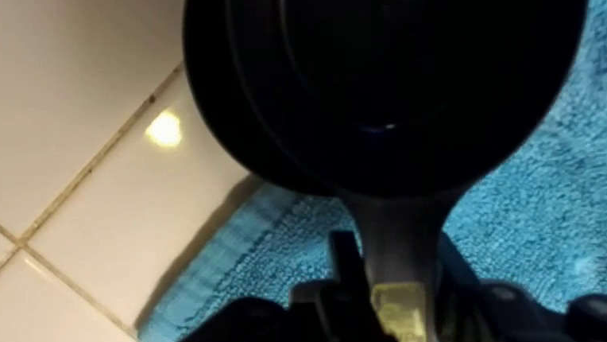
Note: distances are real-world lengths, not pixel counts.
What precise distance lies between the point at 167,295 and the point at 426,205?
0.11 metres

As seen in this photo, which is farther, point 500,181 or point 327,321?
point 500,181

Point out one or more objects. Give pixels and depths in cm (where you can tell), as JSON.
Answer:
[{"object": "handle", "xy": [401, 239], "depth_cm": 13.9}, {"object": "yellow label", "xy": [404, 322]}]

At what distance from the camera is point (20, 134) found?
0.20m

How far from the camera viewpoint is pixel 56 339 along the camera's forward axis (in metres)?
0.21

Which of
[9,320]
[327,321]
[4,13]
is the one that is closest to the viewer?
[327,321]

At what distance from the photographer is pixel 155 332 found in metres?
0.21

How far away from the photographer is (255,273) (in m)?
0.21

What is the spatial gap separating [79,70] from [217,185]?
2.33 inches

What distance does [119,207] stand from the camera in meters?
0.20

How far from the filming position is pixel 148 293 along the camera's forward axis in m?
0.21

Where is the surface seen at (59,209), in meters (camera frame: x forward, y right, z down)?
(0.203, -0.086, 0.014)

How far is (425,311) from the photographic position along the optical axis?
141mm

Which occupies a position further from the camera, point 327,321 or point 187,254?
point 187,254

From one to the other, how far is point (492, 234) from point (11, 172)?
170mm

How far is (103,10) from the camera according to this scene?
7.44 inches

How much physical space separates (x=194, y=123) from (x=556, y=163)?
125mm

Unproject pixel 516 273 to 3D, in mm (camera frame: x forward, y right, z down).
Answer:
(213, 77, 38)
